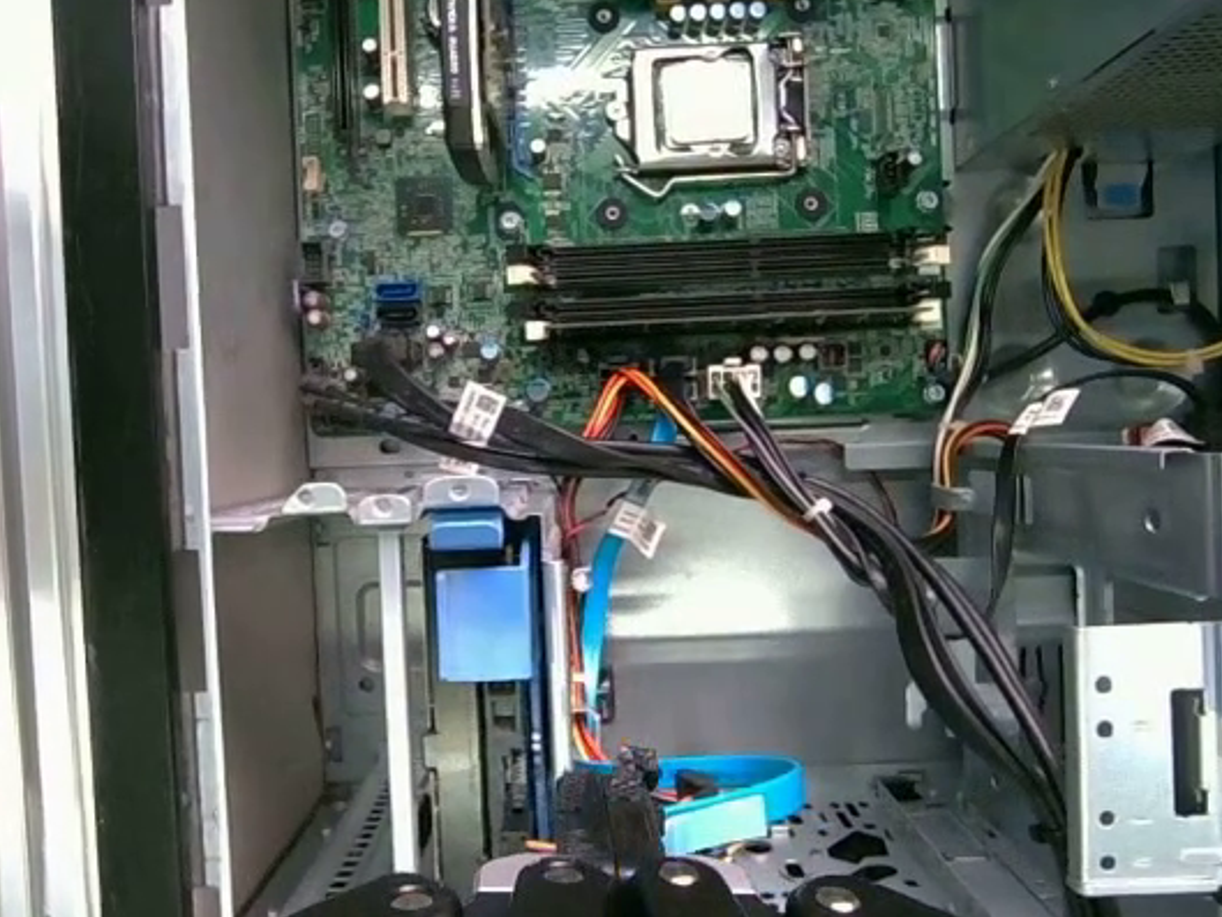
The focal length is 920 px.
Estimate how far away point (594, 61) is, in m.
0.34
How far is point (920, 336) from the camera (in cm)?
34.3
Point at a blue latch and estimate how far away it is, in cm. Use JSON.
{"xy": [483, 573], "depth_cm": 21.1}
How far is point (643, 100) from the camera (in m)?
0.34
